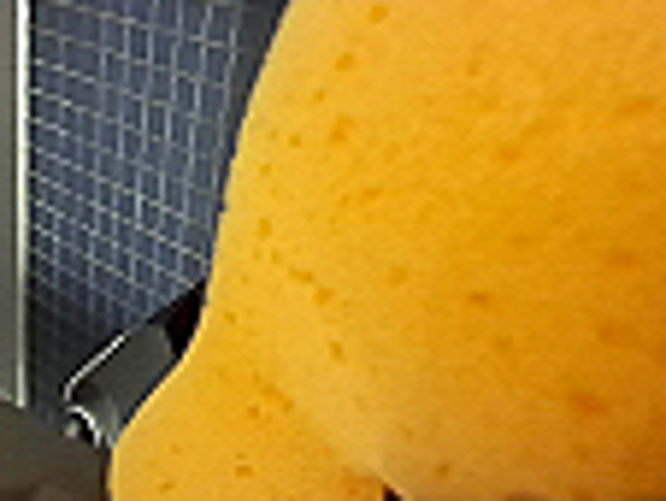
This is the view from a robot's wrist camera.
* **measured depth of pixel 14,450:** 218 mm
* **3D distance between pixel 197,150 and pixel 38,61:** 382 mm
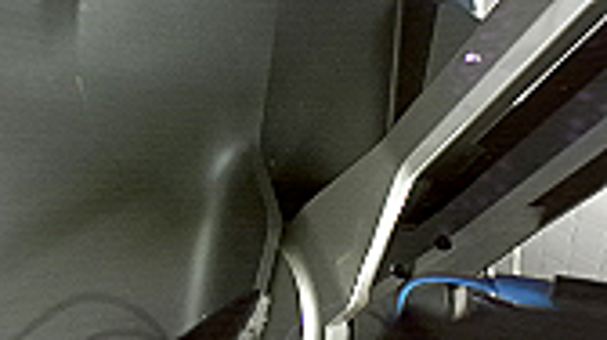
* **measured depth of pixel 193,215:** 235 mm
* **3D distance between pixel 316,52 and pixel 175,95:** 154 mm
